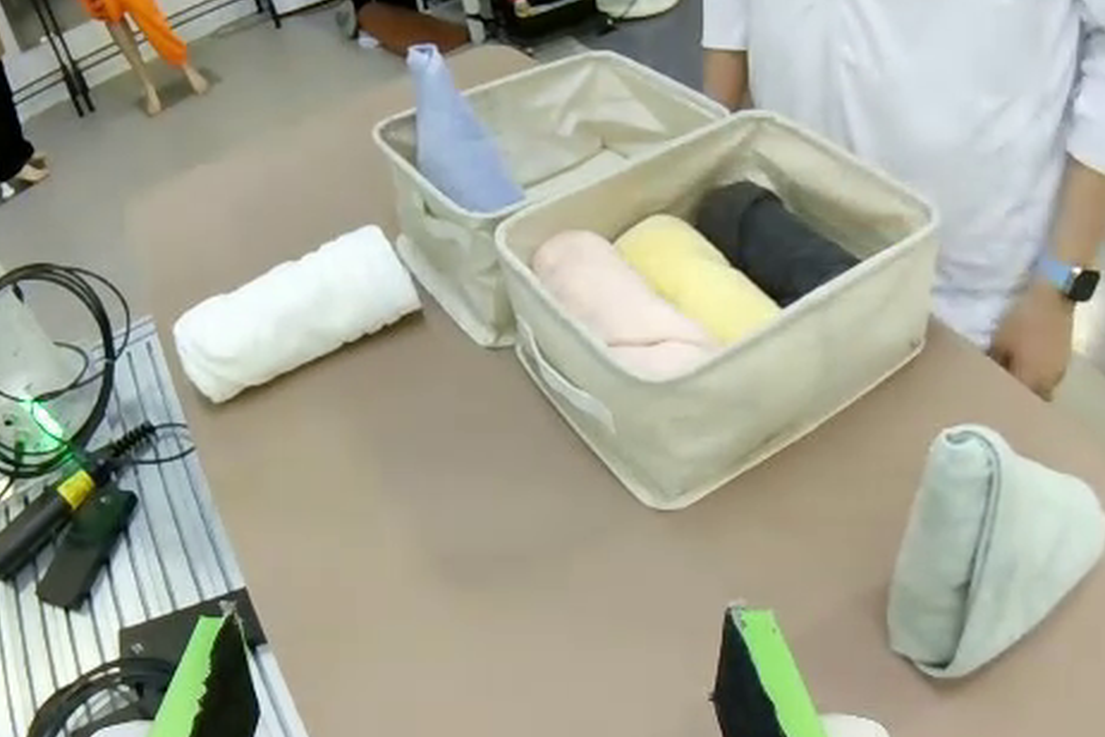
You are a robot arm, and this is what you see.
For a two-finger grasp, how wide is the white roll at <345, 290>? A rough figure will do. 85 millimetres.
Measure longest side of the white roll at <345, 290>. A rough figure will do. 212 millimetres.
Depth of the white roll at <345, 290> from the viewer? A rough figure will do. 743 millimetres.
